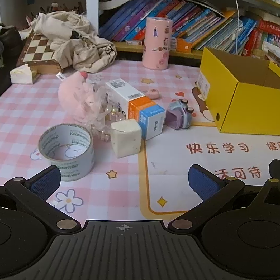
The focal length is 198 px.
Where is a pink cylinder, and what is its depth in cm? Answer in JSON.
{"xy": [158, 42], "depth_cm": 55.9}
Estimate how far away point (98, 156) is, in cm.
31.4
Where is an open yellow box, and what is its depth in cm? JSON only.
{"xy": [254, 101], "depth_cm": 31.9}
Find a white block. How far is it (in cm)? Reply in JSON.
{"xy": [126, 138], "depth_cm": 29.4}
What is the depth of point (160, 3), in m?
0.624
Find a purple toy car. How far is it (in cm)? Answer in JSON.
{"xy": [178, 112], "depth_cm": 36.5}
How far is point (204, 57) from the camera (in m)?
0.471
